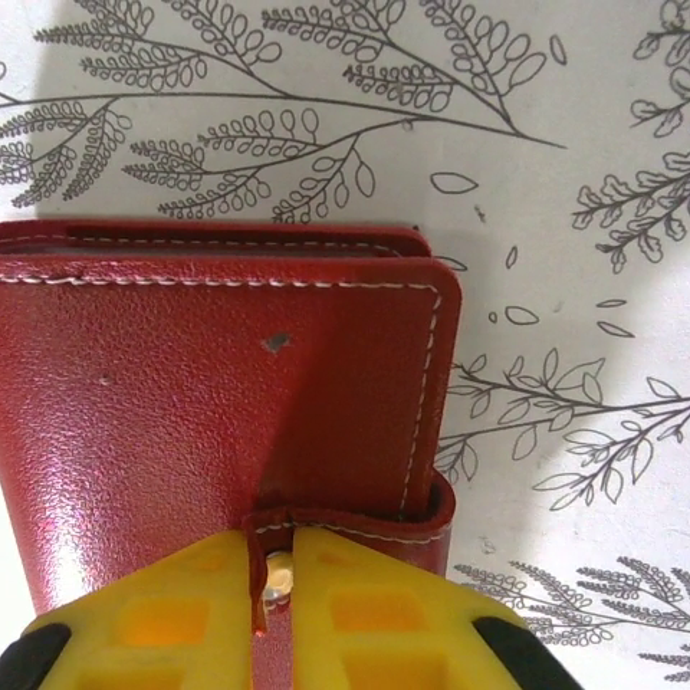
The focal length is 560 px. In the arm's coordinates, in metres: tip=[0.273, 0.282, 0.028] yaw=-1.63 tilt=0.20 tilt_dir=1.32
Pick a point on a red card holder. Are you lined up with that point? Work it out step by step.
Red card holder: at (187, 381)
Spot straight below the gripper: (286, 492)
Offset right in the picture: about -0.012 m
Offset up in the picture: about 0.032 m
Picture right, in the arm's axes = (cos(yaw), sin(yaw)) = (cos(-1.63), sin(-1.63)) = (-0.059, -0.998)
Picture up, in the arm's axes = (-sin(yaw), cos(yaw)) = (0.998, -0.059)
Move = offset right * picture right + offset up * picture up = -0.012 * (-0.059, -0.998) + 0.032 * (0.998, -0.059) = (0.033, 0.010) m
Target = tip + move = (0.273, 0.282) + (0.033, 0.010) = (0.306, 0.292) m
Distance to move = sqrt(0.033^2 + 0.010^2) = 0.034 m
Lined up (within 0.02 m)? 0.034 >= 0.02, so no
